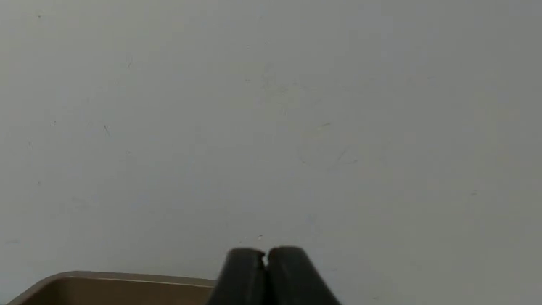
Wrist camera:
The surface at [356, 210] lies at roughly 65.7 cm from the camera.
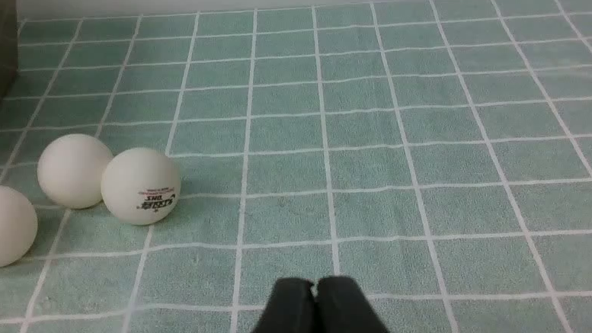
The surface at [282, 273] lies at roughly 34.4 cm from the camera.
